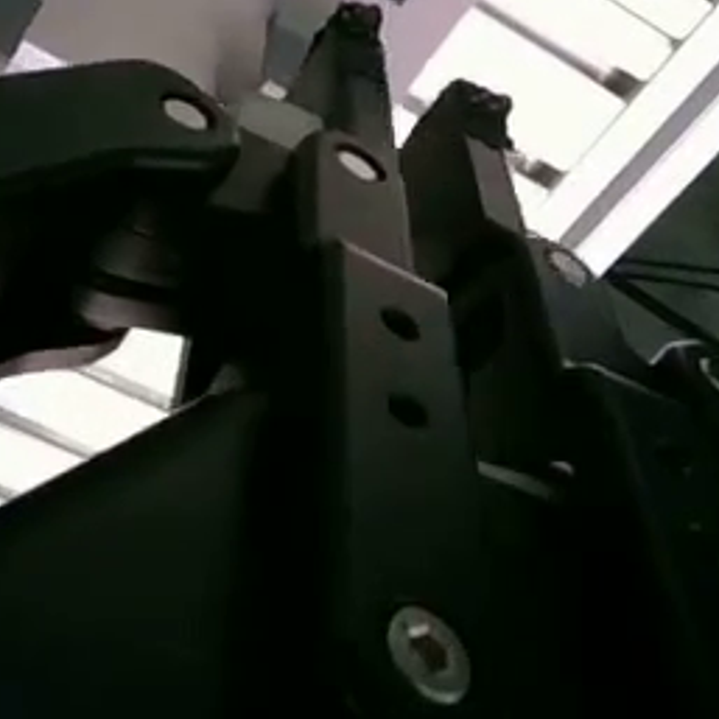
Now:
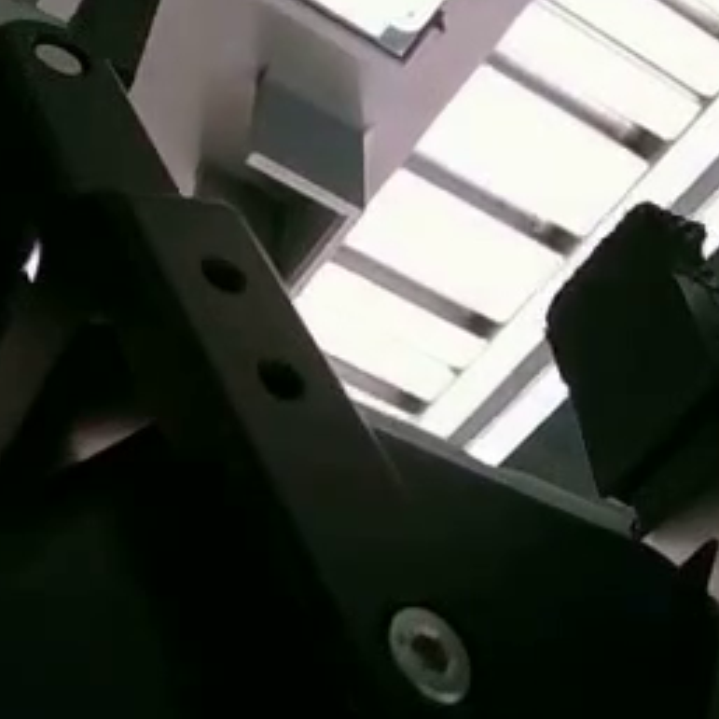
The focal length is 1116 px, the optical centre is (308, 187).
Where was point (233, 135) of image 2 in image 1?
[246, 72]
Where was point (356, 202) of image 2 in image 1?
hidden
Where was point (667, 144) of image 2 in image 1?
[641, 84]
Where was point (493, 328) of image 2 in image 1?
hidden
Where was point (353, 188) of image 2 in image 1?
hidden
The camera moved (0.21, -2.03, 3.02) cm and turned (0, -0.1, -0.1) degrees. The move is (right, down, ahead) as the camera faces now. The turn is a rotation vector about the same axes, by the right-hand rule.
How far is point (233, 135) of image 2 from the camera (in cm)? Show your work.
In image 1: (246, 72)
Lens distortion: small
Corrected for the turn = (246, 72) rotated by (0, 0.1, 0.1) degrees = (248, 72)
Shift in y = 72 - 135 = -63 px
Pixels from centre = 72 - 187 = -115 px
Depth = (focal length × move down - pixels from centre × move ahead) / shift = (1116 × (-2.03) - (-115) × 3.02) / (-63) = (-2265.48 - (-347.3)) / (-63) = -1918.18 / (-63) = 30.4 cm
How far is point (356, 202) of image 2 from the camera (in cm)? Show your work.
In image 1: hidden, so can't triangulate
Estimated depth ≈ 27.8 cm
